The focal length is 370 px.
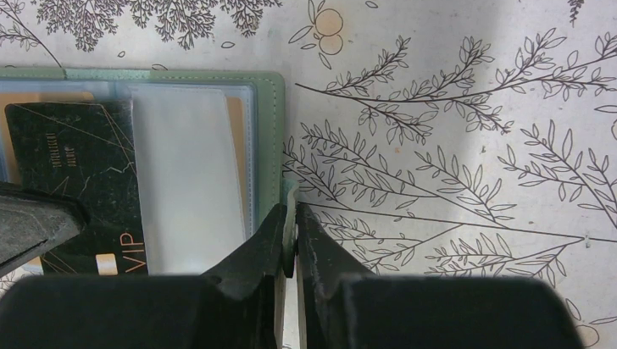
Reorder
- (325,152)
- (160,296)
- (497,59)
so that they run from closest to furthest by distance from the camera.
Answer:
1. (160,296)
2. (497,59)
3. (325,152)

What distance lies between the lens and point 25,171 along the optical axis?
0.159 metres

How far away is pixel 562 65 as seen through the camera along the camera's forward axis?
12.1 cm

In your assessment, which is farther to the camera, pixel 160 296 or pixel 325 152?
pixel 325 152

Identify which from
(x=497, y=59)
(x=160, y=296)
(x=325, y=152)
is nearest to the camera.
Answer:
(x=160, y=296)

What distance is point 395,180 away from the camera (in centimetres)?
14.2

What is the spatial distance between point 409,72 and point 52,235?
159mm

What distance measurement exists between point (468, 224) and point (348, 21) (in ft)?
0.286

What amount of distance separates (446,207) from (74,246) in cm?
16.3

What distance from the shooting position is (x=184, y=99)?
0.484ft

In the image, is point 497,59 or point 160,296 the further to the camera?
point 497,59

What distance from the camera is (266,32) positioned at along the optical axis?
0.139 meters

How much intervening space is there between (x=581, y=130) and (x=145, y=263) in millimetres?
180

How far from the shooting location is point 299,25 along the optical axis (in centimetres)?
13.6

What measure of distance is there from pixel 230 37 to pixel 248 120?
0.033 meters

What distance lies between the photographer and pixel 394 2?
12.7 cm

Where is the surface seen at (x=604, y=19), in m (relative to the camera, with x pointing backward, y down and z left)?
(-0.116, -0.048, -0.092)

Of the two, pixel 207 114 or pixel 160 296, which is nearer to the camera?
pixel 160 296

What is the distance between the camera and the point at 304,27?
135mm

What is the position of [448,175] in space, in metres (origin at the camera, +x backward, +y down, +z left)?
(-0.137, 0.000, -0.052)

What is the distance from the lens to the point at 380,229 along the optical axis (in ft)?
0.483

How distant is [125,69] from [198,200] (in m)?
0.066

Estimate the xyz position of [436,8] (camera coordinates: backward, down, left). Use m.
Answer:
(-0.125, -0.056, -0.043)
